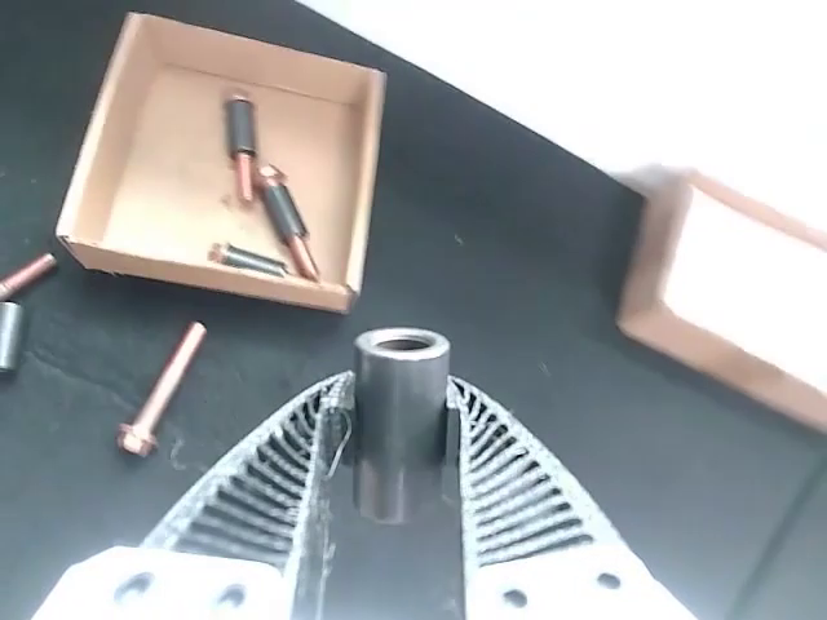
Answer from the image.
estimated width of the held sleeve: 20 mm
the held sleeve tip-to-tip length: 44 mm
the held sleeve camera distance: 126 mm
